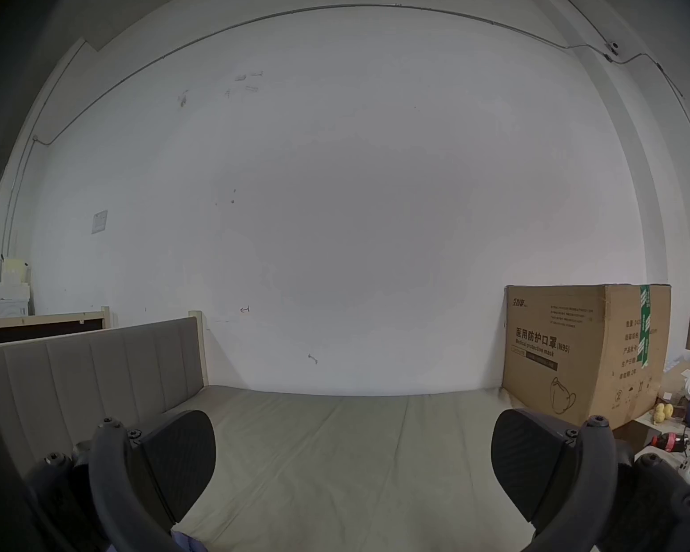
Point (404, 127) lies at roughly 1.134 meters from the camera.
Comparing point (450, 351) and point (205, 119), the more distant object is point (205, 119).
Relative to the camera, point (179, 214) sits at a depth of 1.213 meters.
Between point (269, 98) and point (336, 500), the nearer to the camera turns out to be point (336, 500).
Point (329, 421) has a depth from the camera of 0.817 meters.
